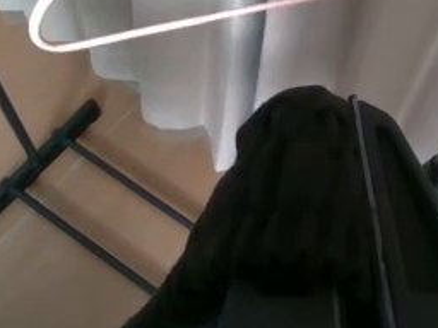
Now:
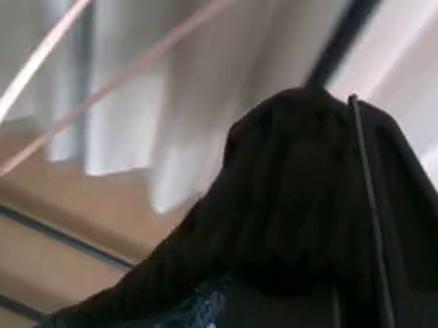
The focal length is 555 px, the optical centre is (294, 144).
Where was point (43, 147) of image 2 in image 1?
[210, 156]
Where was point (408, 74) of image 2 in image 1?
out of view
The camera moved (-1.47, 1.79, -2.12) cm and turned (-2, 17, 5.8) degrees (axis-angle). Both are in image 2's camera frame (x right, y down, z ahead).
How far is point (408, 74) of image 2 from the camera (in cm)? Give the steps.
In image 1: out of view, so can't triangulate
Depth ≈ 77.0 cm
